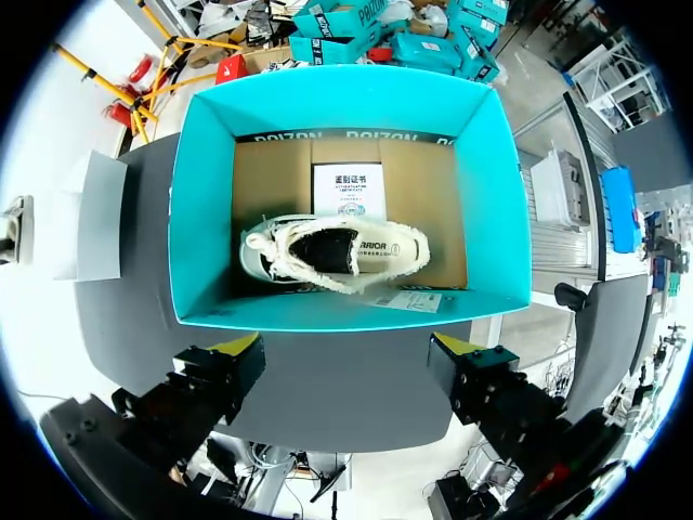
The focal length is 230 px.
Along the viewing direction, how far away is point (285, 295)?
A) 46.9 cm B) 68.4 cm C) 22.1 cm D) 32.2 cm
D
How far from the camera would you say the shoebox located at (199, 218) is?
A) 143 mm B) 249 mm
B
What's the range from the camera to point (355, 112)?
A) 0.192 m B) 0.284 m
B
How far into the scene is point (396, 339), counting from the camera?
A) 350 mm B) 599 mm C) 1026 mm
A
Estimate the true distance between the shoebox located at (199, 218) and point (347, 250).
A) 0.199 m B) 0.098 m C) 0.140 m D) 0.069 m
A
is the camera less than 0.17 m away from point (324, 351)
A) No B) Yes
A
